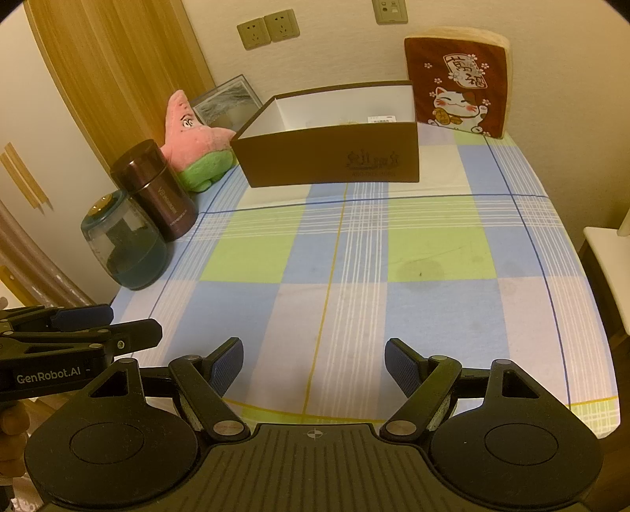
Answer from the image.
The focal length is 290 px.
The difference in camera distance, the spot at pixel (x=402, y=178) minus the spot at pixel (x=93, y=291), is -21 in.
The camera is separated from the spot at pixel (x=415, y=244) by 16 in.
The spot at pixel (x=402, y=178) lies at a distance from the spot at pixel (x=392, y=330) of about 11 in.
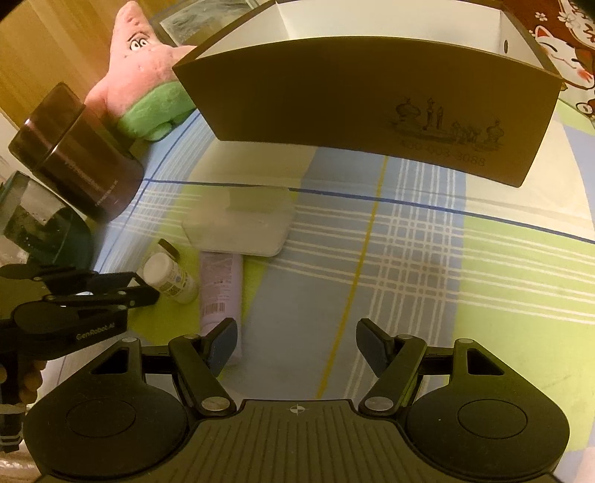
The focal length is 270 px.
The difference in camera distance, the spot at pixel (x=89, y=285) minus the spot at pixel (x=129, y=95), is -3 in.
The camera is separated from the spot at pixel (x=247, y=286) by 9 in.
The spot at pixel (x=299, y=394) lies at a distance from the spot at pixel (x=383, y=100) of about 9 in.
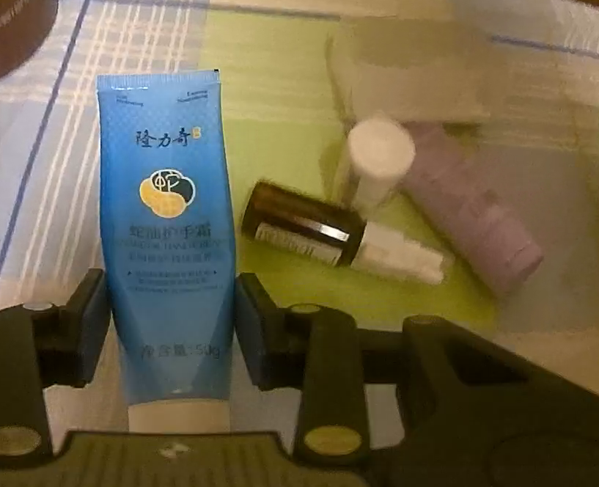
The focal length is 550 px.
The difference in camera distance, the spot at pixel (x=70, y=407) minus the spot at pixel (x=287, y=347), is 4 in.
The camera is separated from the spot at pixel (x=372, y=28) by 11 in.
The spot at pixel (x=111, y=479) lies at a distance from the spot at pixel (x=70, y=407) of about 6 in.
